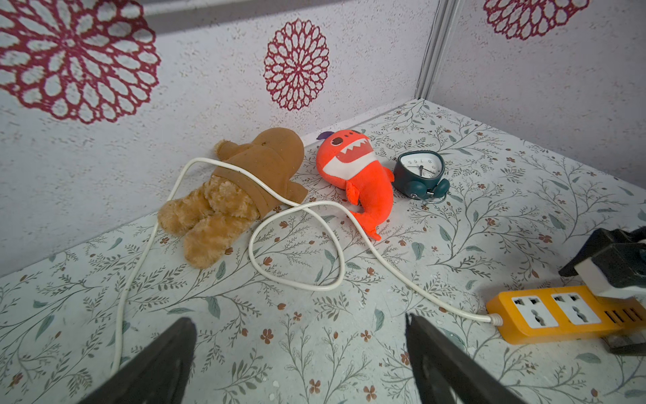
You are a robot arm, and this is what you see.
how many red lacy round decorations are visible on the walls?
There are three red lacy round decorations in view.

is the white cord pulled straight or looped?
loosely looped

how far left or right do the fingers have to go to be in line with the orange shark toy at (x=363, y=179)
It comes to 10.0 centimeters right.

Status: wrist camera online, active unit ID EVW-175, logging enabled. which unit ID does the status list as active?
The active unit ID is EVW-175.

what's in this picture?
A brown plush toy, an orange shark toy, a small round gauge and a yellow power strip with a white cord sit on a floral-patterned surface, with dark gripper fingers at the bottom edge.

